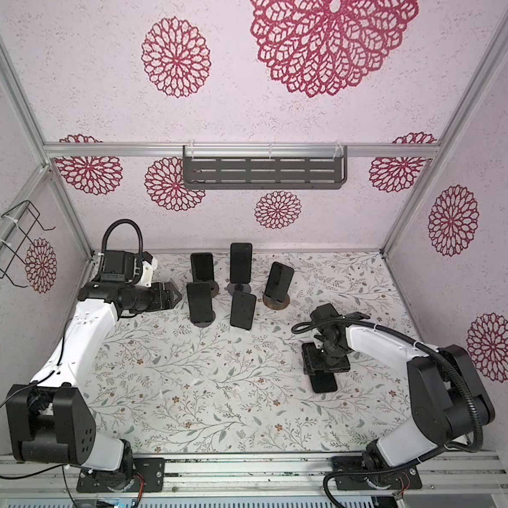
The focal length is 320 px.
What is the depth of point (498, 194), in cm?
78.2
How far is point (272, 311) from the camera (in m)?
1.06
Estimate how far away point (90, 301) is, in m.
0.57
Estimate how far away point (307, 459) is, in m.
0.79
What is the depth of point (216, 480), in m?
0.75
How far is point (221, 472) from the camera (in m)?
0.77
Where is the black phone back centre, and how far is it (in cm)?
(241, 257), 102.1 cm
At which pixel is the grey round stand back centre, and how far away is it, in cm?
(243, 287), 112.1 cm
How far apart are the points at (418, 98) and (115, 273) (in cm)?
91.9
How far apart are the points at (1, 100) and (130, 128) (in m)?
0.31
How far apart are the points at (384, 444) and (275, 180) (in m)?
0.73
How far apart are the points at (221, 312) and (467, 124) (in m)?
0.89
